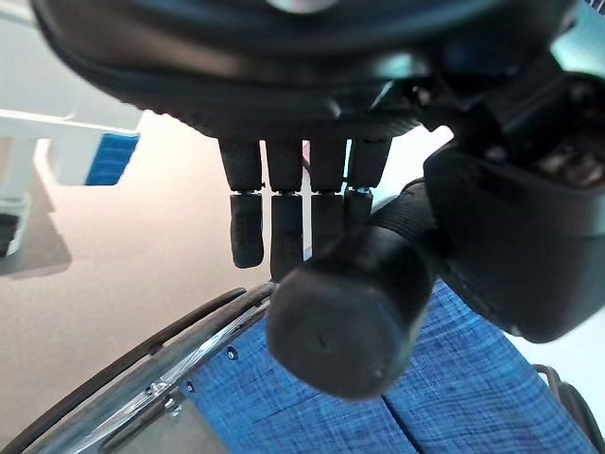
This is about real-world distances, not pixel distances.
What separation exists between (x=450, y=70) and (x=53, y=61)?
0.35 metres

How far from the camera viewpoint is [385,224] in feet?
0.27

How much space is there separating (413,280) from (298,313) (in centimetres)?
2.9

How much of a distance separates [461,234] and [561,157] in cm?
2.4

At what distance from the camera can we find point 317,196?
129 millimetres

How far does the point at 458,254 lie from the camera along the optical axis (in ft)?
0.24

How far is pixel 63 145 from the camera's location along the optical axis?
0.978ft

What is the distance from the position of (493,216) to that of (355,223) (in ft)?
0.22

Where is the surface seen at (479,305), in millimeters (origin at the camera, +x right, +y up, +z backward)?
(44, -18, -78)

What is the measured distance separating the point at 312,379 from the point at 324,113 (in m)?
0.06

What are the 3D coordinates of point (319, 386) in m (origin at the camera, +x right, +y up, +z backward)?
(0.001, -0.034, -0.066)

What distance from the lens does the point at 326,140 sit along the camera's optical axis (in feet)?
0.31

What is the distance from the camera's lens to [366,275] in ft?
0.20

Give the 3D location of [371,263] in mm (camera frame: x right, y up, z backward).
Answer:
(13, -6, -66)

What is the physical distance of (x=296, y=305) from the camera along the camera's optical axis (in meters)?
0.06

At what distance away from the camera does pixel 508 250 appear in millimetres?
62

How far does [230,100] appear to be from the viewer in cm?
6.5

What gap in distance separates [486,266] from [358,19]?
58 millimetres
